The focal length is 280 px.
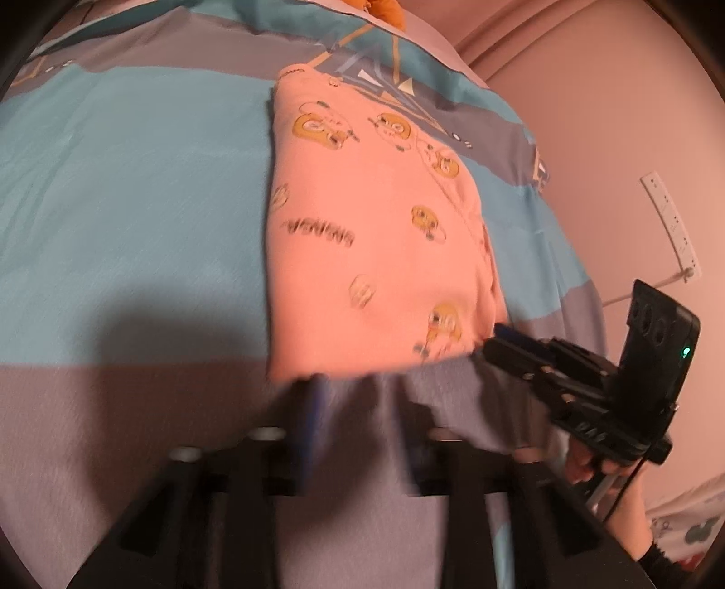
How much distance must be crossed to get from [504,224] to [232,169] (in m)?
0.31

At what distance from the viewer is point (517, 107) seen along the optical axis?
0.89 meters

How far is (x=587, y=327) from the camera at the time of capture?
14.79 inches

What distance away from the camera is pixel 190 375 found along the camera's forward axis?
9.0 cm

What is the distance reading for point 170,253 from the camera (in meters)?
0.10

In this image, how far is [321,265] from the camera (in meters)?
0.12

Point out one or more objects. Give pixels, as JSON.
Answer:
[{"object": "pink wall", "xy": [588, 113]}, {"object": "white power strip", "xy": [671, 222]}]

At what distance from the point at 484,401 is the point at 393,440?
3.16 inches

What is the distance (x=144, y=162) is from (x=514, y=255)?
0.35m

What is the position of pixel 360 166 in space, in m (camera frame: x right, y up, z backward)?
(-0.001, 0.084, -0.145)

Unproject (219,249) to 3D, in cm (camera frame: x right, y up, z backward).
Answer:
(-6.4, 2.8, -11.2)

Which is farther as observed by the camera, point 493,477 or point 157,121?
point 157,121

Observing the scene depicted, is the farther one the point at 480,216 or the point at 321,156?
the point at 480,216

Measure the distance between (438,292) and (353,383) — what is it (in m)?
0.07

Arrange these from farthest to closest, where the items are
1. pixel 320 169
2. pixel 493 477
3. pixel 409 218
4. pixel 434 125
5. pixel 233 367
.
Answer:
pixel 434 125 > pixel 409 218 > pixel 320 169 > pixel 233 367 > pixel 493 477

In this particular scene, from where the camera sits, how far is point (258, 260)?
121 millimetres

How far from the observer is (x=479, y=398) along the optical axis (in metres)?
0.17

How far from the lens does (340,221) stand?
0.13 m
